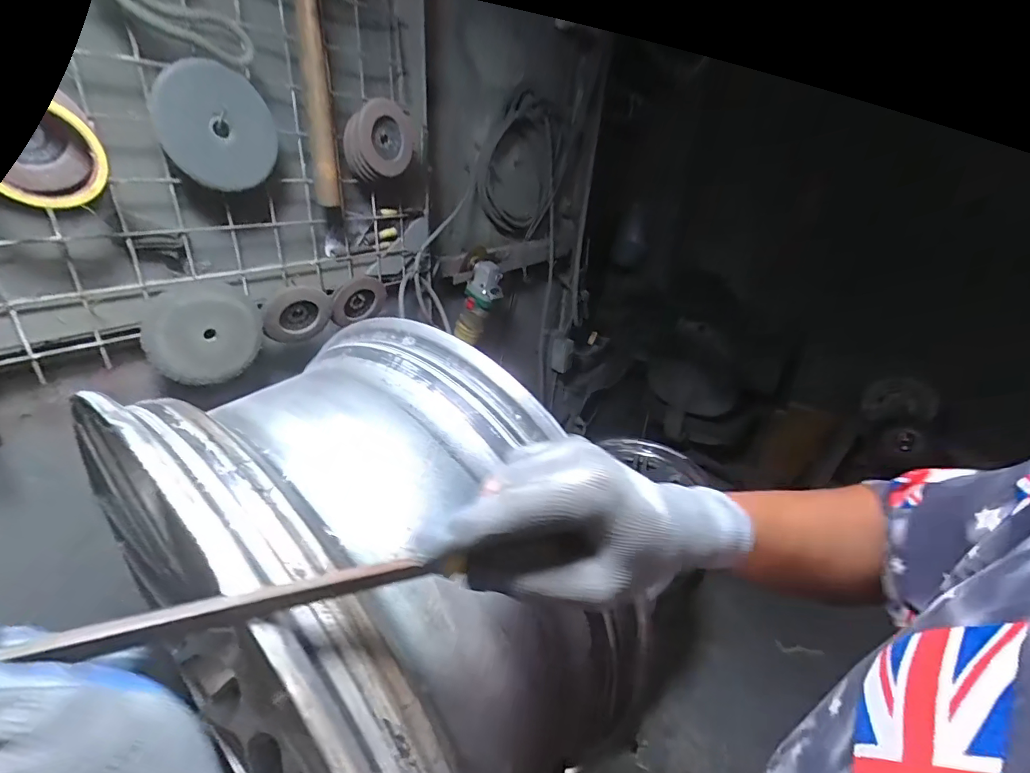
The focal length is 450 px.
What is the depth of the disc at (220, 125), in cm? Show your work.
Endpoints: (214, 60), (214, 190)
True size ≈ 15.0 cm
Apparent size = 190 - 60 = 130 px
Distance = focal length × true size / apparent size = 450 × 15.0 / 130 = 51.9 cm
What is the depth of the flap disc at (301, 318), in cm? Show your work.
Endpoints: (263, 315), (331, 315)
True size ≈ 10.0 cm
Apparent size = 331 - 263 = 68 px
Distance = focal length × true size / apparent size = 450 × 10.0 / 68 = 66.2 cm
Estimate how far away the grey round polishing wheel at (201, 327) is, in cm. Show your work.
Endpoints: (140, 333), (262, 333)
True size ≈ 15.5 cm
Apparent size = 262 - 140 = 122 px
Distance = focal length × true size / apparent size = 450 × 15.5 / 122 = 57.2 cm
